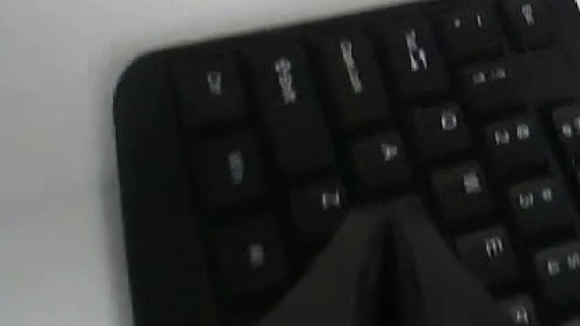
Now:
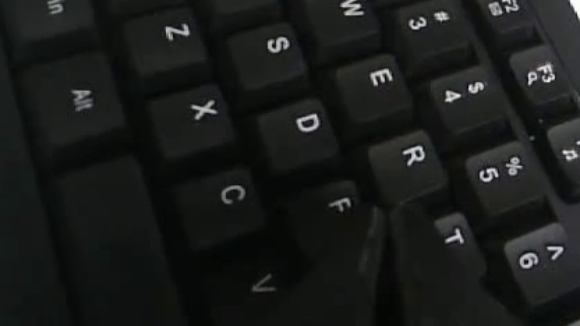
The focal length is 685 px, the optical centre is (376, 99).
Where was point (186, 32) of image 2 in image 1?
[337, 202]
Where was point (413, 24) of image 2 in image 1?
[522, 200]
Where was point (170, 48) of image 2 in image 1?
[325, 215]
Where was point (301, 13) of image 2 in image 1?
[430, 188]
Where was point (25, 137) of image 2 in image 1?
[211, 286]
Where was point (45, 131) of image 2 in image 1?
[227, 285]
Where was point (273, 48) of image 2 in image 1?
hidden
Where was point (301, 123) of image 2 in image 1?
hidden
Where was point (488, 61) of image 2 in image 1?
out of view
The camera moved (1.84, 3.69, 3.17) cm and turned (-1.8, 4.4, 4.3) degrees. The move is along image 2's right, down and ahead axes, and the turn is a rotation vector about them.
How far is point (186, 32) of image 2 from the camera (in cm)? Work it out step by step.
In image 1: (337, 202)
Lens distortion: small
Without the rotation = (337, 202) rotated by (1.8, -4.4, -4.3) degrees = (291, 185)
Disparity in y = 185 - 32 = 153 px
Pixels from centre = 185 - 99 = 86 px
Depth = (focal length * move down - pixels from centre * move ahead) / disparity = (685 * 3.69 - 86 * 3.17) / 153 = (2527.65 - 272.62) / 153 = 2255.03 / 153 = 14.7 cm
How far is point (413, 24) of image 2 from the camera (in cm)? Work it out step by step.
In image 1: (522, 200)
Lens distortion: small
Without the rotation = (522, 200) rotated by (1.8, -4.4, -4.3) degrees = (474, 168)
Disparity in y = 168 - 24 = 144 px
Pixels from centre = 168 - 99 = 69 px
Depth = (focal length * move down - pixels from centre * move ahead) / disparity = (685 * 3.69 - 69 * 3.17) / 144 = (2527.65 - 218.73) / 144 = 2308.92 / 144 = 16.0 cm
